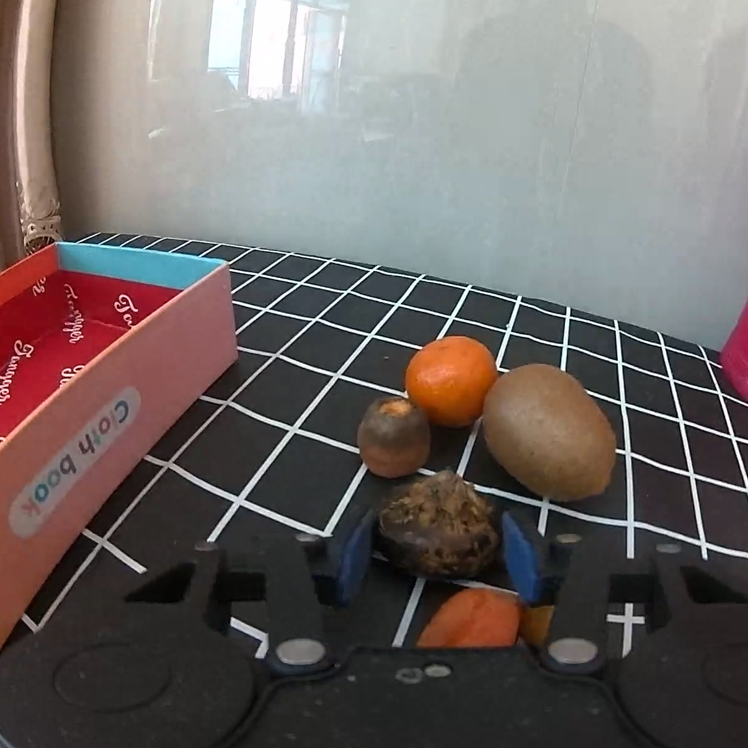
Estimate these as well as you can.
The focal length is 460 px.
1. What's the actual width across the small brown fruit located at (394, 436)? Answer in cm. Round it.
3 centimetres.
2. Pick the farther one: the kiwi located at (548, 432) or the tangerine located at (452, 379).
The tangerine.
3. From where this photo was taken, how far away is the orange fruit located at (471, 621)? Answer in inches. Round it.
5 inches.
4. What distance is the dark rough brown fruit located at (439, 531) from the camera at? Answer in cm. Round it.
13 centimetres.
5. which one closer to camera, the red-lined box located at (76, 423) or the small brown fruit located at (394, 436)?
The red-lined box.
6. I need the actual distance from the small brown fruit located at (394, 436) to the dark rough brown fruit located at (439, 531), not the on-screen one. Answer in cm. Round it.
6 centimetres.
